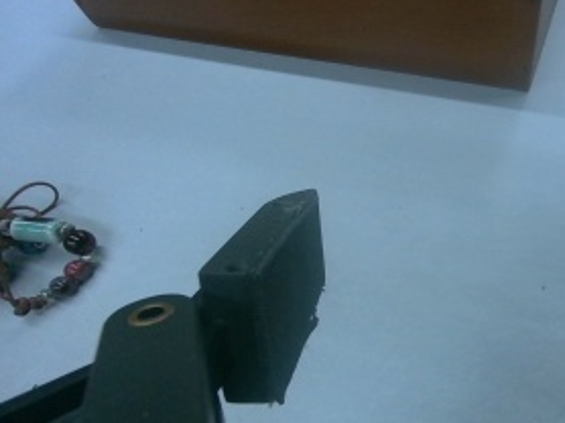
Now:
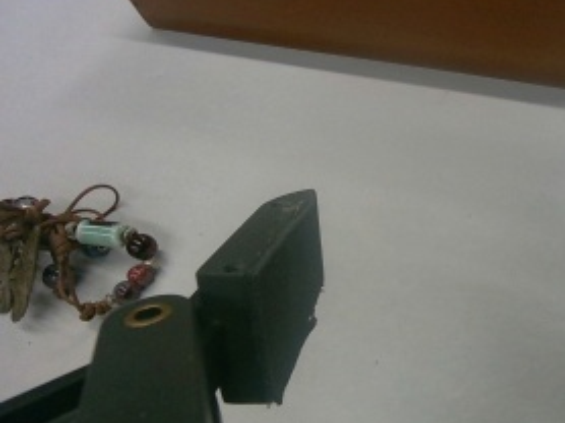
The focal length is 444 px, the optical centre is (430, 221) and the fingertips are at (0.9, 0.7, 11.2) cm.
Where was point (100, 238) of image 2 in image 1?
[35, 234]
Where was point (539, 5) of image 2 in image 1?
[463, 8]
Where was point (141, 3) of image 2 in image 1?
[84, 2]
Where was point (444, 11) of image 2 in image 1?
[377, 13]
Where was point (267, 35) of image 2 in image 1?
[213, 35]
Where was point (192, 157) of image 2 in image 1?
[134, 155]
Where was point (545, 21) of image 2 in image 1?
[471, 24]
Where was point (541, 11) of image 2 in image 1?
[466, 14]
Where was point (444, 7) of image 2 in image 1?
[377, 9]
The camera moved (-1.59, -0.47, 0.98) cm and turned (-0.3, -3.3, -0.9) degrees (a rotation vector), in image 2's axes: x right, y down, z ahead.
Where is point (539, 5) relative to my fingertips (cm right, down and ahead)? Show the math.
Match in image 1: (463, 8)
Lens distortion: small
With the camera's turn undone = (463, 8) rotated by (0.3, 3.3, 0.9) degrees = (492, 5)
Disparity in x = 492 - 539 = -47 px
Pixels from centre = 492 - 430 = 62 px
Depth = (focal length * move right - pixels from centre * move ahead) / disparity = (444 * (-1.59) - 62 * 0.98) / (-47) = (-705.96 - 60.76) / (-47) = -766.72 / (-47) = 16.3 cm
Right of the camera = (x - centre x) * depth / focal length = (539 - 430) * 16.3 / 444 = 4.0 cm
Down from the camera = (y - centre y) * depth / focal length = (5 - 221) * 16.3 / 444 = -7.9 cm
From the fingertips = (right, down, depth) - fingertips = (4.0, -7.9, 16.3) - (0.9, 0.7, 11.2) = (3.1, -8.6, 5.1) cm
Is that point where the fingertips would close? no
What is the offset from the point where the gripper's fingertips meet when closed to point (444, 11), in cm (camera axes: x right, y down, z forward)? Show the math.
Match in image 1: (377, 13)
Lens distortion: small
With the camera's turn undone = (377, 13) rotated by (0.3, 3.3, 0.9) degrees = (406, 11)
Disparity in x = 406 - 444 = -38 px
Pixels from centre = 406 - 430 = -24 px
Depth = (focal length * move right - pixels from centre * move ahead) / disparity = (444 * (-1.59) - (-24) * 0.98) / (-38) = (-705.96 - (-23.52)) / (-38) = -682.44 / (-38) = 18.0 cm
Right of the camera = (x - centre x) * depth / focal length = (444 - 430) * 18.0 / 444 = 0.6 cm
Down from the camera = (y - centre y) * depth / focal length = (11 - 221) * 18.0 / 444 = -8.5 cm
From the fingertips = (right, down, depth) - fingertips = (0.6, -8.5, 18.0) - (0.9, 0.7, 11.2) = (-0.3, -9.2, 6.8) cm
Is that point where the fingertips would close? no
